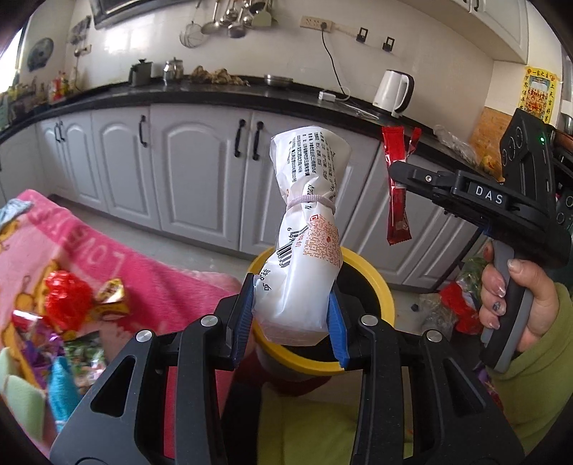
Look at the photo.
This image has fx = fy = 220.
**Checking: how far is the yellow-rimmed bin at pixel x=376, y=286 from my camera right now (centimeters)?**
39.8 centimeters.

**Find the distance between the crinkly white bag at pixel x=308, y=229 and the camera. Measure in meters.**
0.114 meters.

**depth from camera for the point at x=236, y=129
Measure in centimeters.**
62.4 centimeters.

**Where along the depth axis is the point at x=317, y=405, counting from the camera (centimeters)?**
25.3 centimeters.

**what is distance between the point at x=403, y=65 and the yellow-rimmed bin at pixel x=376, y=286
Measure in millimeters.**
1131 millimeters.

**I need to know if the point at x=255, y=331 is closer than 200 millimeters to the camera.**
No.

